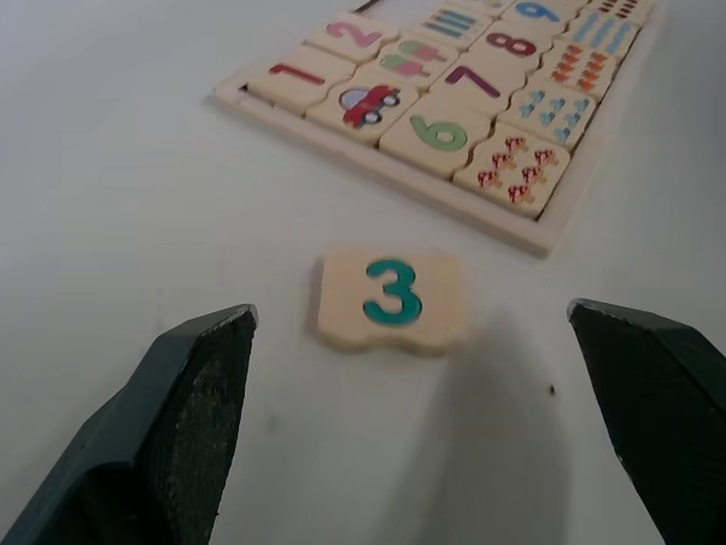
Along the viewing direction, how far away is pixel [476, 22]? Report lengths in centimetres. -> About 20.4 cm.
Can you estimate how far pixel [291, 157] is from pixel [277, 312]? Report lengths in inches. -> About 2.2 in.
